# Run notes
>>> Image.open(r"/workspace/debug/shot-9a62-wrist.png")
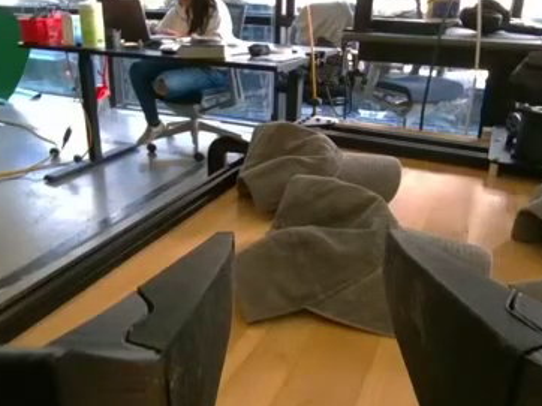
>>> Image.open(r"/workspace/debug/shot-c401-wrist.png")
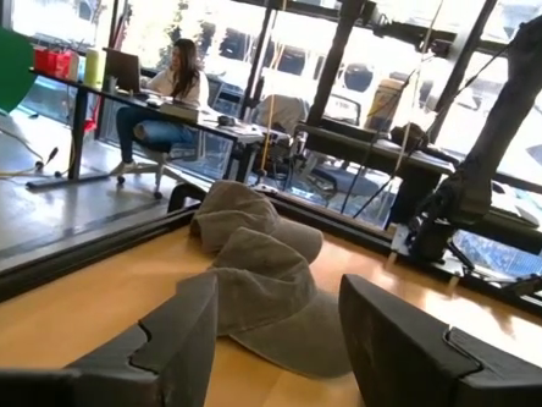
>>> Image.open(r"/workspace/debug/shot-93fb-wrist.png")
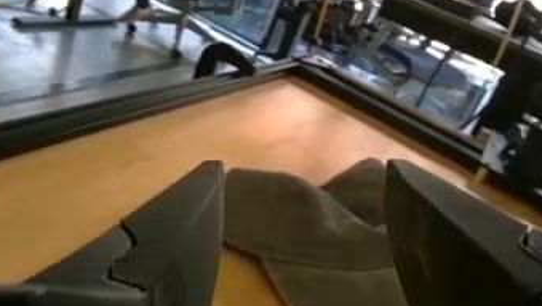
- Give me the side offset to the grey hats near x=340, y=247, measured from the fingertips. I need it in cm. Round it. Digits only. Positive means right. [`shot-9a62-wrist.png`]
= +5
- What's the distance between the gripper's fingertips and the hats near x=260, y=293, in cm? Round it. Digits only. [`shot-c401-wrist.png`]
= 29
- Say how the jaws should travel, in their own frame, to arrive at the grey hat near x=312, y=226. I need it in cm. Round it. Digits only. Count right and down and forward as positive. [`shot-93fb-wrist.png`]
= [+4, +17, +23]
